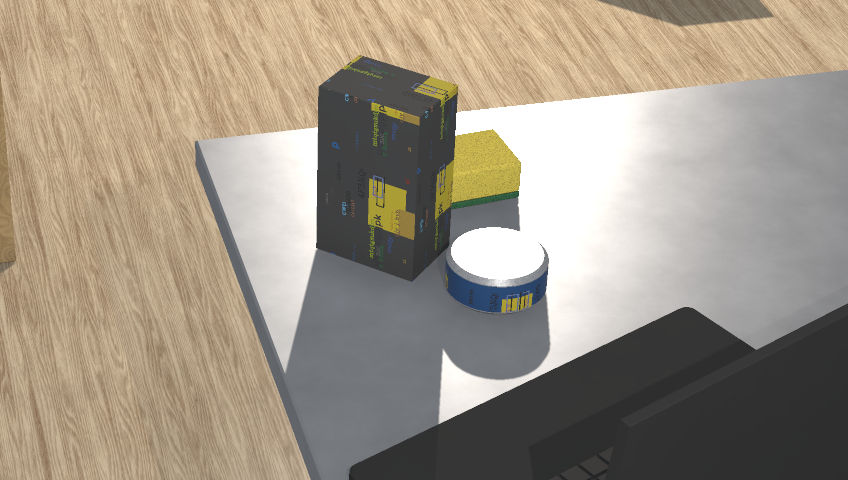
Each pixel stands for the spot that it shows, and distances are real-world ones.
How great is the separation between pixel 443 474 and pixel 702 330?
28.2 cm

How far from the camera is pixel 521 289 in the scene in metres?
1.658

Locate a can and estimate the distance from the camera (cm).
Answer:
(496,270), 166.3 cm

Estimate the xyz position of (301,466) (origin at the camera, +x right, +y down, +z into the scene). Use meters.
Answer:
(-0.164, 0.303, 2.738)

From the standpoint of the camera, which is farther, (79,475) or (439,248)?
(79,475)

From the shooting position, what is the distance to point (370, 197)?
168.3 centimetres

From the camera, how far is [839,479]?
1.451 m

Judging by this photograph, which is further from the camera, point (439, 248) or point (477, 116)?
point (477, 116)

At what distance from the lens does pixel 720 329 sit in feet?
5.401

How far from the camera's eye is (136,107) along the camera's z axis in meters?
3.517

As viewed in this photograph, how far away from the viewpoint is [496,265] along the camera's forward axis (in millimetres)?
1669

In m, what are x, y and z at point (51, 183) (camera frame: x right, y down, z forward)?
(-0.601, -0.091, 3.302)

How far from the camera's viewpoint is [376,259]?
1712 millimetres

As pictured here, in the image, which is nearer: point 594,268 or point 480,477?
point 480,477

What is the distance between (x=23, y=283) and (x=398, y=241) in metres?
1.493

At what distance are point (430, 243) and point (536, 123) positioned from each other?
0.267 metres

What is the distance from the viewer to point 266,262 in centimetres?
172.1

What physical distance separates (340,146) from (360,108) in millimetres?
45
